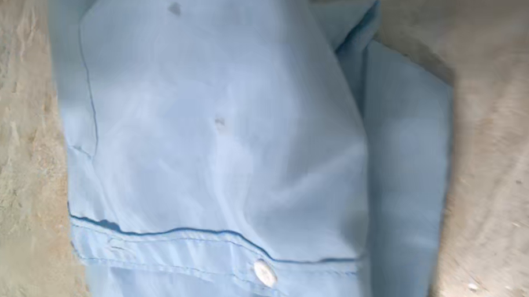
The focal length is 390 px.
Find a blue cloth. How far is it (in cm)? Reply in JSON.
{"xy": [258, 135], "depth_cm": 12.9}
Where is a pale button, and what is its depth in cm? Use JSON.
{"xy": [261, 268], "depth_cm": 15.9}
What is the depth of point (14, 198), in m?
0.394
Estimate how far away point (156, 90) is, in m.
0.138
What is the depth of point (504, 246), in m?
0.164
